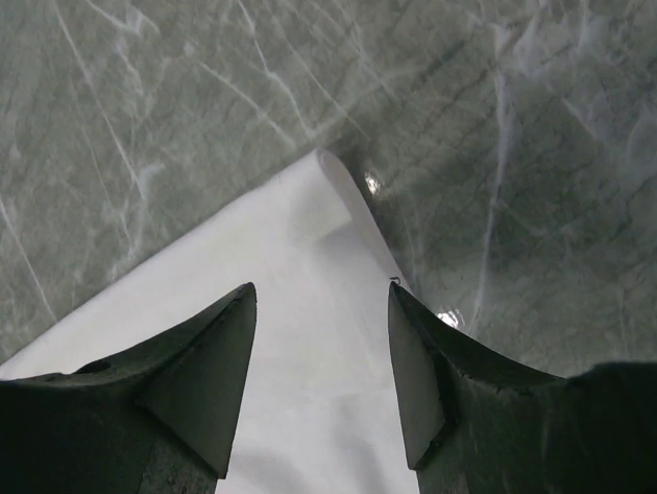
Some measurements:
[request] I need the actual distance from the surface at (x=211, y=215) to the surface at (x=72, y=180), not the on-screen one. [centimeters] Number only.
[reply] 9.3
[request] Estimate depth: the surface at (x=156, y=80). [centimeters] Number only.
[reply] 18.8
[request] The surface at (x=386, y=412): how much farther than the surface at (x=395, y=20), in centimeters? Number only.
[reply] 4.6
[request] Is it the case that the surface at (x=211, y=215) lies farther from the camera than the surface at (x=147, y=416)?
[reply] Yep.
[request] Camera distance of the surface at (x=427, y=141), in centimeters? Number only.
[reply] 15.0
